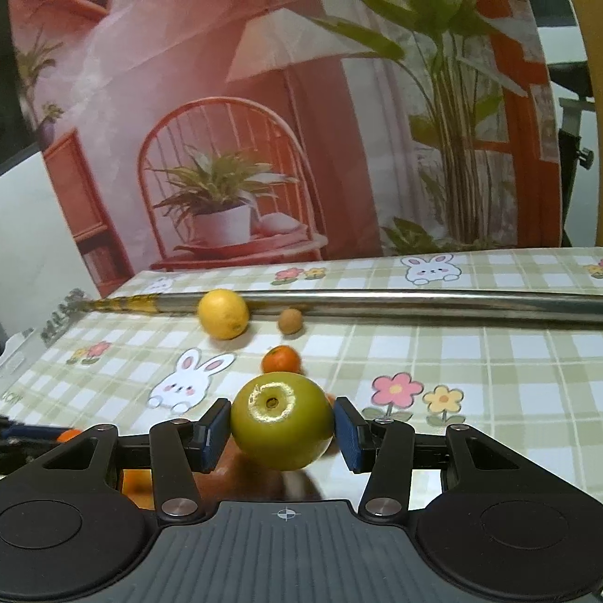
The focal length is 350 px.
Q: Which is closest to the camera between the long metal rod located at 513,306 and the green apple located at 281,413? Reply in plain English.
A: Looking at the long metal rod located at 513,306 and the green apple located at 281,413, the camera sits closer to the green apple.
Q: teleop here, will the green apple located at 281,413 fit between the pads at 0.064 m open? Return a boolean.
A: True
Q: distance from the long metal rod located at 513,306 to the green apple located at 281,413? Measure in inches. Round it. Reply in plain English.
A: The long metal rod located at 513,306 and the green apple located at 281,413 are 10 in apart.
